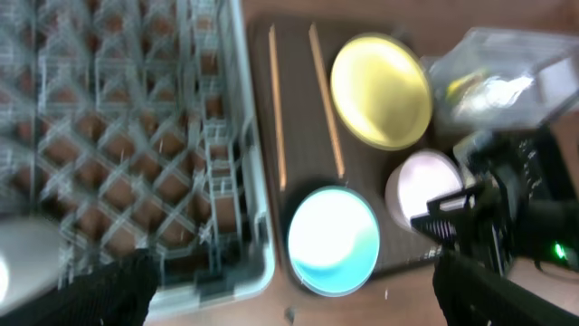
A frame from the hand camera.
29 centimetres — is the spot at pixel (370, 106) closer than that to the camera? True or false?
False.
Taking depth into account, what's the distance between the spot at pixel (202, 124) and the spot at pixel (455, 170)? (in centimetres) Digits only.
37.0
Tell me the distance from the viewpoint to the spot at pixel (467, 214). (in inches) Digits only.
11.2
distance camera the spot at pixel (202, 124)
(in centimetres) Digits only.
36.4
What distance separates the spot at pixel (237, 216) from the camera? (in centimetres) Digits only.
35.4
